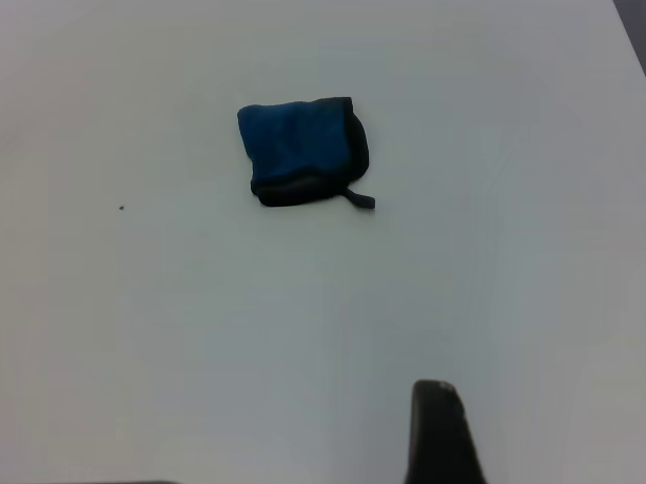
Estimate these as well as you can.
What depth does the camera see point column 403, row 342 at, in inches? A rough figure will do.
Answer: 20 in
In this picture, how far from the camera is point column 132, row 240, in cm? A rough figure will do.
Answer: 56 cm
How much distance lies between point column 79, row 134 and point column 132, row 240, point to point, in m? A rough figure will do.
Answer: 0.14 m
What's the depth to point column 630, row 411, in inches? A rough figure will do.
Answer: 19 in
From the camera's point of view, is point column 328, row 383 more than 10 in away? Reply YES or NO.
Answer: YES
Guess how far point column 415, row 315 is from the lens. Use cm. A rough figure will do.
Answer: 52 cm
